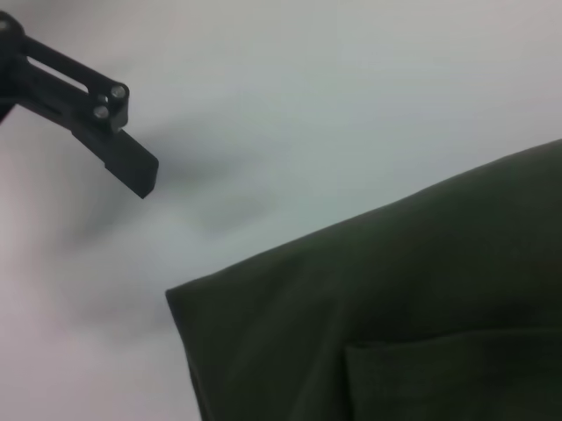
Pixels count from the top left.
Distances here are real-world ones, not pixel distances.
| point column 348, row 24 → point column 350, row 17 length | 5 mm |
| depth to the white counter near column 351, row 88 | 311 mm |
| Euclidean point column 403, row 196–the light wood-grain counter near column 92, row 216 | not found |
